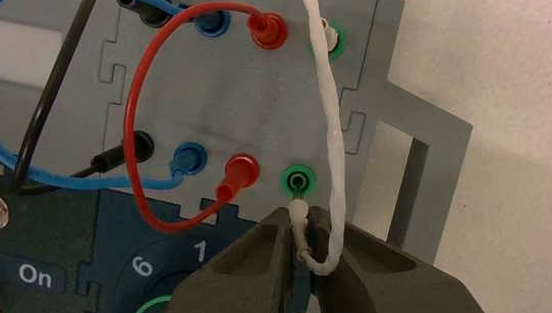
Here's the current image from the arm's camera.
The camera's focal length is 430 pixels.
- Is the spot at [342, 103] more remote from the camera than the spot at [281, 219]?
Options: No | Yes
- Yes
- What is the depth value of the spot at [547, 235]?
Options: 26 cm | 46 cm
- 26 cm
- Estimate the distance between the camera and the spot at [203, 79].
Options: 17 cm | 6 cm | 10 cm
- 17 cm
